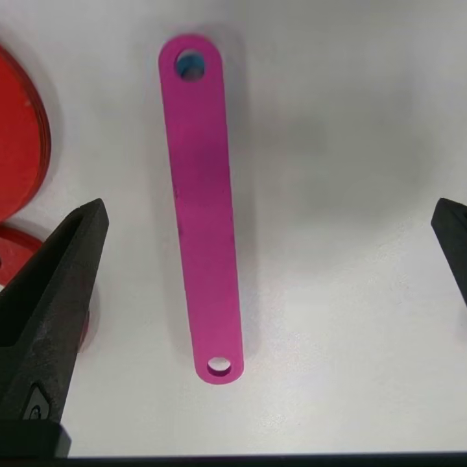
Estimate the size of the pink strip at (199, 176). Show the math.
Actual size ≈ 13.0 cm
Edges: (188, 34), (217, 383)
Size in the image = √((217 − 188)² + (383 − 34)²) = 350 px
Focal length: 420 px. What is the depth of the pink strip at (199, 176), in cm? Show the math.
Depth = focal length × actual size / size in the image = 420 × 13.0 / 350 = 15.6 cm
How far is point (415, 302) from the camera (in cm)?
17.1
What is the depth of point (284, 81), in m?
0.141
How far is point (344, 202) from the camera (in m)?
0.156
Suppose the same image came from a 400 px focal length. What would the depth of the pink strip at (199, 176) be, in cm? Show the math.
Depth = focal length × actual size / size in the image = 400 × 13.0 / 350 = 14.9 cm
